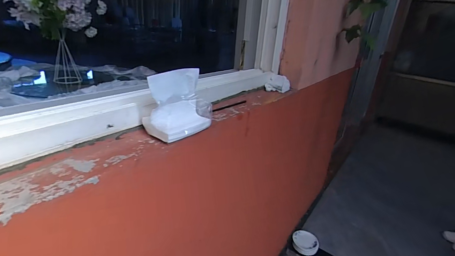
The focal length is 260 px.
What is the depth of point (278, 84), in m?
0.973
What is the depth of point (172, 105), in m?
0.516
